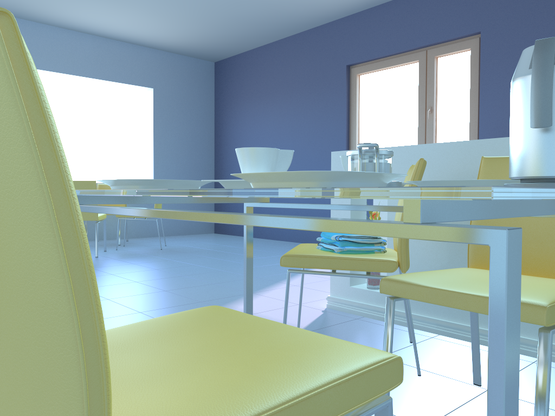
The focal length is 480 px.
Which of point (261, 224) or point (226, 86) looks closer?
point (261, 224)

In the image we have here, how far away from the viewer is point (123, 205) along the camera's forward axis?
5.77m

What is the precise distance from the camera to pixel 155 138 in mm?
6410

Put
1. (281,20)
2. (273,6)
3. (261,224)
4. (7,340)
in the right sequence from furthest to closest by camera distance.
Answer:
(281,20) > (273,6) > (261,224) > (7,340)

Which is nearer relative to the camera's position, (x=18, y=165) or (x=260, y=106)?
(x=18, y=165)

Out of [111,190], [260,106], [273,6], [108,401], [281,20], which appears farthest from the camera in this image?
[260,106]

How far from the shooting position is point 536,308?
901 millimetres

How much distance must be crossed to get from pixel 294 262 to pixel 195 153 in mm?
5457

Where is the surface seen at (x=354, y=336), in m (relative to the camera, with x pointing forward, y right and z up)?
(1.97, 0.32, -0.53)

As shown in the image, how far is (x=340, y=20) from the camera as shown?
5.24 m

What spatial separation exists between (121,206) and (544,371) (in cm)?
542

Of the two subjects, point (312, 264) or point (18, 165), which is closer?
point (18, 165)

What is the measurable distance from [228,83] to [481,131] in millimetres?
3761

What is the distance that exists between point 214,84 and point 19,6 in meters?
2.71

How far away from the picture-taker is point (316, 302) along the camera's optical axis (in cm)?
259

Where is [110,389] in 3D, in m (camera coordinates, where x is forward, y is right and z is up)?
(0.36, -0.13, -0.14)

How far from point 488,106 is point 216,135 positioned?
398 cm

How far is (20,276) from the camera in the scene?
37cm

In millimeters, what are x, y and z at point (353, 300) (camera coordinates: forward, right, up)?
(2354, 370, -453)

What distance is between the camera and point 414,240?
210 centimetres

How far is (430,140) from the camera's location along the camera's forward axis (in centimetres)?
450

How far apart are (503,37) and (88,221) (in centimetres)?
483

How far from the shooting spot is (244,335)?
696 mm
